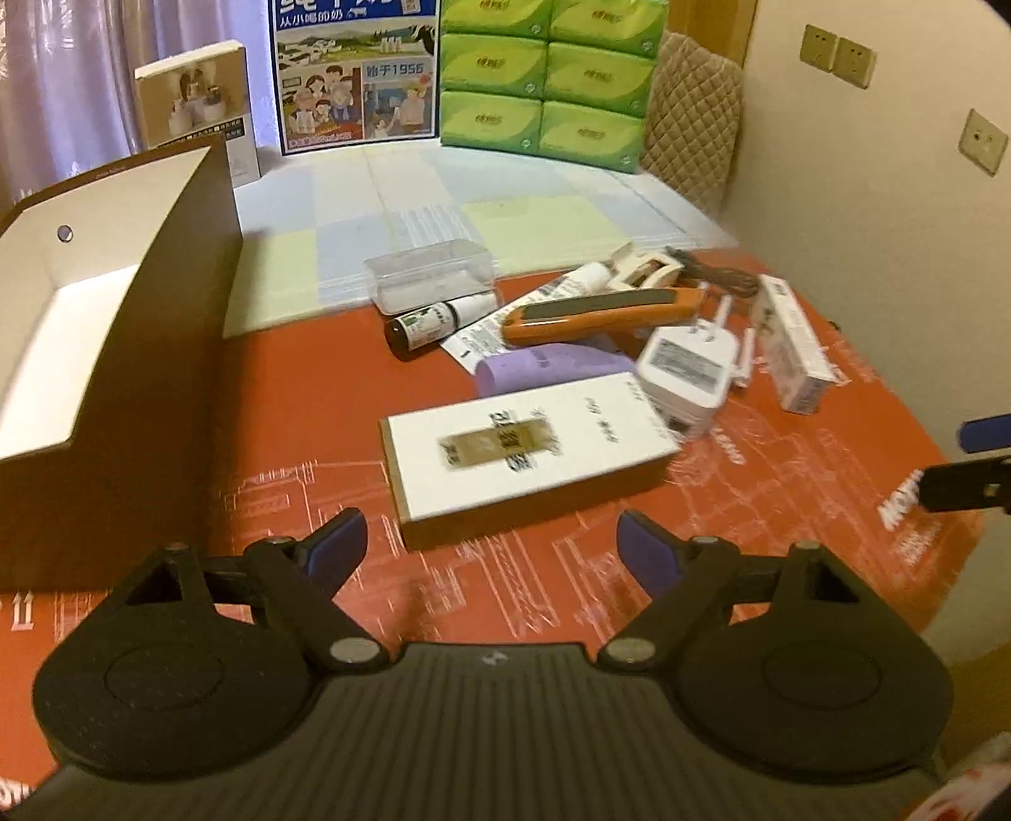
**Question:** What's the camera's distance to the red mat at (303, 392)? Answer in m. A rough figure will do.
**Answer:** about 0.28 meters

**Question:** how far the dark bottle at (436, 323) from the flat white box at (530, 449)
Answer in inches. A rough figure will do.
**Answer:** about 5 inches

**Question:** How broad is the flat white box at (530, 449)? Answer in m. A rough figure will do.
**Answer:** about 0.07 meters

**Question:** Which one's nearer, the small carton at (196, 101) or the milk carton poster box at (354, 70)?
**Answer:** the small carton

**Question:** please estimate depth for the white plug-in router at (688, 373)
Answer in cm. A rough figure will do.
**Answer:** about 27 centimeters

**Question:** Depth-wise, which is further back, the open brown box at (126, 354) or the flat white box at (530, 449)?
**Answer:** the flat white box

